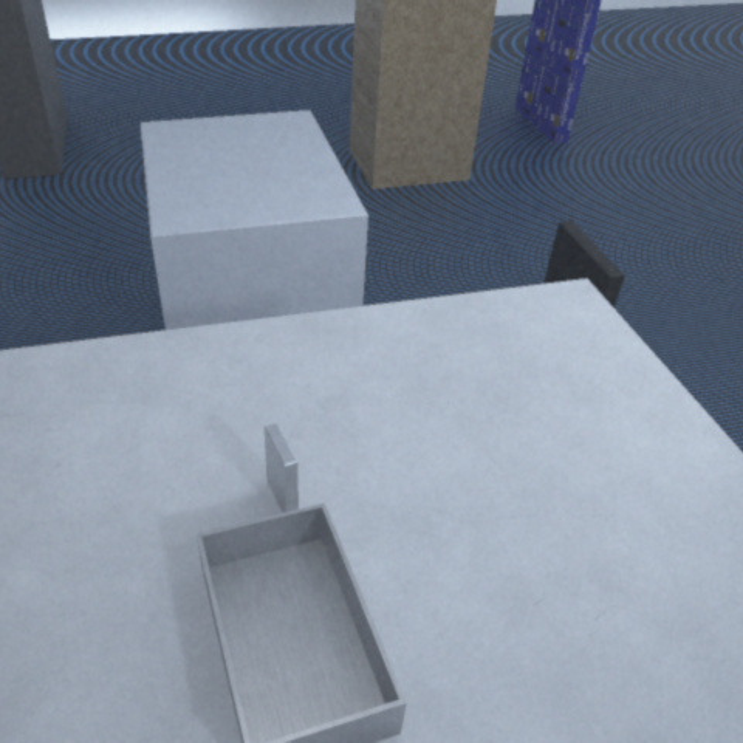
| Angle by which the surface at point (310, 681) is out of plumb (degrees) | 90 |
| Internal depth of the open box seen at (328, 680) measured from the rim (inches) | 1.5 |
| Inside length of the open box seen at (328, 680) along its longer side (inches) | 5.7 |
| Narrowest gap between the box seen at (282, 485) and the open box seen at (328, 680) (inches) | 0.9 |
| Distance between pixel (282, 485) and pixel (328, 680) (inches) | 5.5 |
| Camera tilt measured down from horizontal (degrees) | 40 |
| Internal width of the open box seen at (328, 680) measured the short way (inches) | 3.4 |
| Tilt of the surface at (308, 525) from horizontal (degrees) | 90 |
